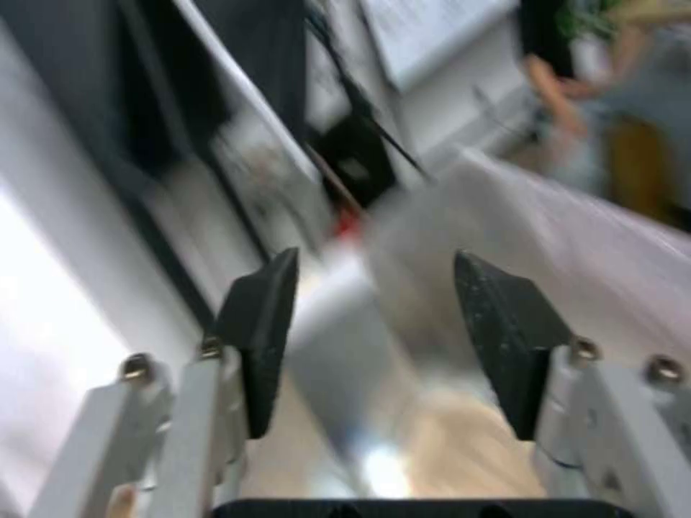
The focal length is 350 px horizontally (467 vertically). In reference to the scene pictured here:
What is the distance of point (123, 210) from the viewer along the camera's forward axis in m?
0.859

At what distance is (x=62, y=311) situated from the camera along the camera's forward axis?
67.0cm

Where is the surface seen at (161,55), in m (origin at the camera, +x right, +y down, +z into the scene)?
(-0.478, -0.407, 0.902)

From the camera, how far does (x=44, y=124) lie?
0.741 m

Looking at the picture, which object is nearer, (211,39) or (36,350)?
(36,350)

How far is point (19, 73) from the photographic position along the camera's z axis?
72.5cm

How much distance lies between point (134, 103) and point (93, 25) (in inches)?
5.21

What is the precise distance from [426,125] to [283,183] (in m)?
1.025

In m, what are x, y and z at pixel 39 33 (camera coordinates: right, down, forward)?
(-0.637, -0.360, 0.722)

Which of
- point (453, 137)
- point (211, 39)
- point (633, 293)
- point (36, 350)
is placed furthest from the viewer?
point (453, 137)

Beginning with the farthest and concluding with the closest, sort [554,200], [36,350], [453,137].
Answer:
1. [453,137]
2. [36,350]
3. [554,200]

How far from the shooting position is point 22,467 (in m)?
0.800

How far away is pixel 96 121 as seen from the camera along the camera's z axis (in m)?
0.732

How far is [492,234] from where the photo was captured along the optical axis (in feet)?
0.873

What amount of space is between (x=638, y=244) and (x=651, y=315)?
0.026 metres

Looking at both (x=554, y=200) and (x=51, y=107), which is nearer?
(x=554, y=200)

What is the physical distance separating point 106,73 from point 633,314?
3.053 feet

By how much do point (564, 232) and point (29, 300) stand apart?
2.813 ft

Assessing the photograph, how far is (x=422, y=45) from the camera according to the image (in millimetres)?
2043

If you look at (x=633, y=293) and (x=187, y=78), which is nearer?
(x=633, y=293)

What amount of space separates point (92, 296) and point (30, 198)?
0.567 ft

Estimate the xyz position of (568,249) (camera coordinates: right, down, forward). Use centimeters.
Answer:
(13.1, -0.6, 20.3)

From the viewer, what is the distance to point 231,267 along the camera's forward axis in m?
1.154
